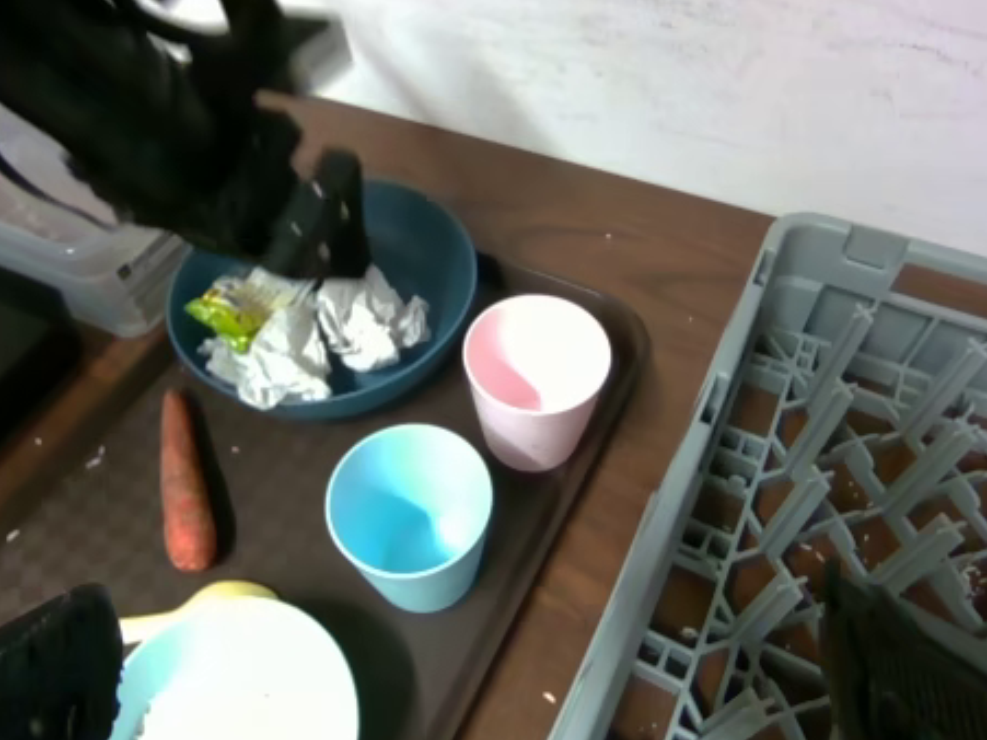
Question: width of the cup located at x=537, y=351? (in millimetres)
Answer: 68

Question: For the log: distance between the brown tray located at x=90, y=535 and the cup located at x=537, y=351? (in millimetres)
Answer: 281

